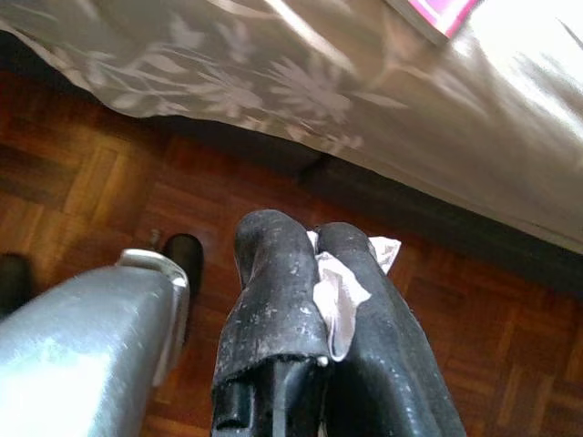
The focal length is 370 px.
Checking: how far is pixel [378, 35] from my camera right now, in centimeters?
26.8cm

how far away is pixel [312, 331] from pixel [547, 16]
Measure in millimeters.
343mm

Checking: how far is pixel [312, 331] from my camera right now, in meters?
0.057m

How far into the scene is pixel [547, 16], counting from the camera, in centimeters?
28.1cm

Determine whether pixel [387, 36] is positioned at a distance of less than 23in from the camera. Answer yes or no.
yes

